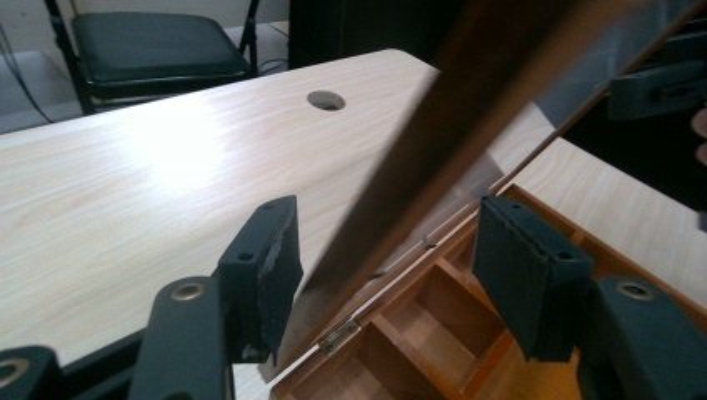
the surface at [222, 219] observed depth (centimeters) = 29.5
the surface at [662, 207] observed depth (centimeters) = 43.6
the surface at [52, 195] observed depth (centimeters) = 27.8
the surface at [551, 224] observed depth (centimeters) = 30.0
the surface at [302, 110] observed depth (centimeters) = 43.4
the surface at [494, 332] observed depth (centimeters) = 22.8
